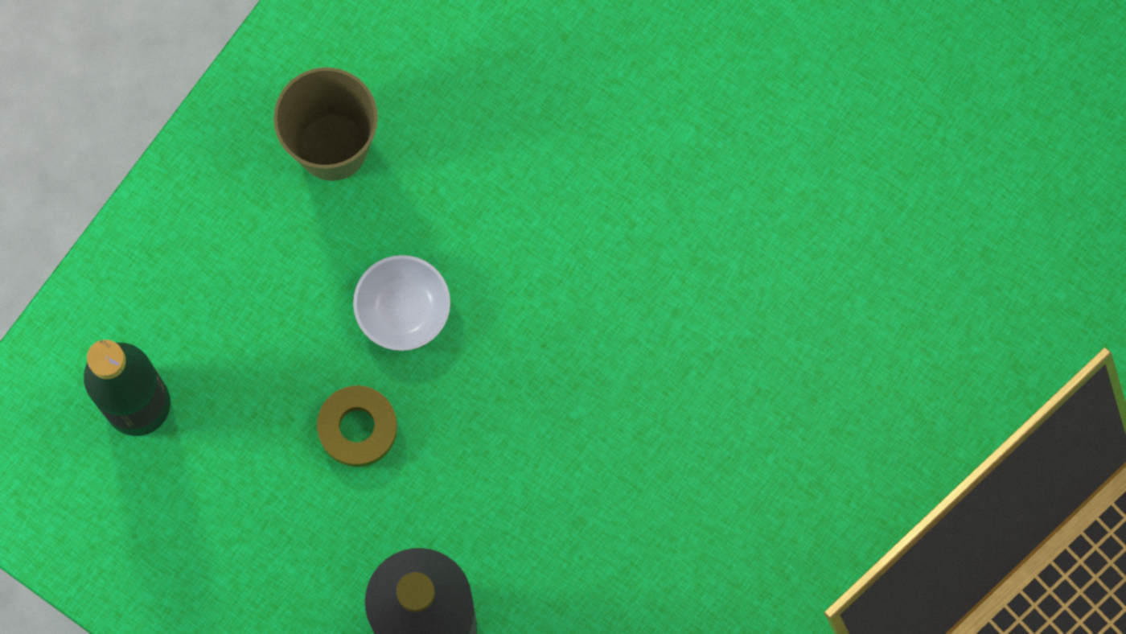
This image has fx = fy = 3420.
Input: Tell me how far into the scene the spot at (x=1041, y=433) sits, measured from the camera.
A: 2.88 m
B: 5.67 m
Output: A
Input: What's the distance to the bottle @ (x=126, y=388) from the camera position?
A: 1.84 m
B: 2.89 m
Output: B
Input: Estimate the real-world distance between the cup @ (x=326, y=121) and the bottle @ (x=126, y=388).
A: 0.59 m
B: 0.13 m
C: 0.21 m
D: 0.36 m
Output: D
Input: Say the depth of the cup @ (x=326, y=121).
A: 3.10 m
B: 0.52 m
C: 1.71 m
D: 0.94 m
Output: A
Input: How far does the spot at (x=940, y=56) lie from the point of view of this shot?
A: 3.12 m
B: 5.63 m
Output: A
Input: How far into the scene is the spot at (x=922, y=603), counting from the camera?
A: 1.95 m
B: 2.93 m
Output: B
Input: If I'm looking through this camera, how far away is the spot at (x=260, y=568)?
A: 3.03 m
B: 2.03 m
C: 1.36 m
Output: A
